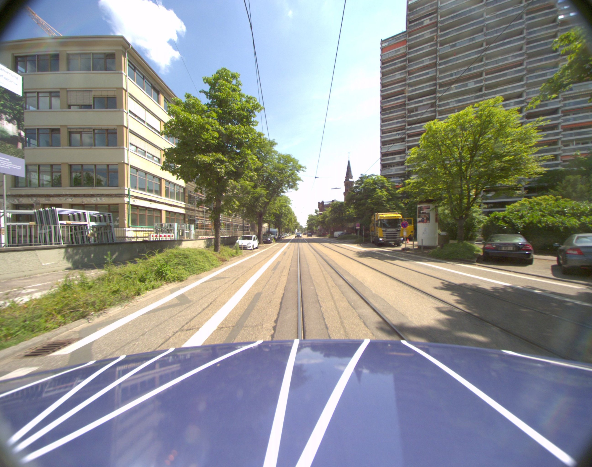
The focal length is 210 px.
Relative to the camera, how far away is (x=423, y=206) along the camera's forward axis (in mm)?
17774

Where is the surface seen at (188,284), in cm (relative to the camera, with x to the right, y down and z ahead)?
(-379, 170, 723)

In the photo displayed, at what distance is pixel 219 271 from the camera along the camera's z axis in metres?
9.46

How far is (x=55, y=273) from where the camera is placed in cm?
761

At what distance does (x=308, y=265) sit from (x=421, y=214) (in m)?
12.9

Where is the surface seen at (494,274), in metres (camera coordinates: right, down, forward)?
(8.17, 1.59, 8.61)

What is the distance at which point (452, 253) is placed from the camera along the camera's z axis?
39.4 feet

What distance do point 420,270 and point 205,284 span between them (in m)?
8.82

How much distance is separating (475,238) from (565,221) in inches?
312

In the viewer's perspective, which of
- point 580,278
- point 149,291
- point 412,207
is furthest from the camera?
point 412,207

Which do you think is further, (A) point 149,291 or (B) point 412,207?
(B) point 412,207

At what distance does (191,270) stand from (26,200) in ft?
92.0

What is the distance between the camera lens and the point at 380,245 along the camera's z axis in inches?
912

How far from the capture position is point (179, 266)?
771 cm

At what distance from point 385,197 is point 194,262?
93.4 feet

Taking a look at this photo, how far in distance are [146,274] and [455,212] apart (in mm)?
18827

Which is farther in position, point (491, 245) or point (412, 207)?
point (412, 207)

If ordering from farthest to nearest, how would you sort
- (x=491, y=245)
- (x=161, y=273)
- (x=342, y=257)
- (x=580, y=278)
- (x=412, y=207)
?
(x=412, y=207) → (x=342, y=257) → (x=491, y=245) → (x=580, y=278) → (x=161, y=273)

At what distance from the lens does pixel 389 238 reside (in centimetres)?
2186

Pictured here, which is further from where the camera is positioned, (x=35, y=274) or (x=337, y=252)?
(x=337, y=252)

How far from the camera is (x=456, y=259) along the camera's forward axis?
11.5 m

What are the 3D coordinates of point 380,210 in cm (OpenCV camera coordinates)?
(1193, -366, 2989)

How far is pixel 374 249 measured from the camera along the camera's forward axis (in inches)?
821
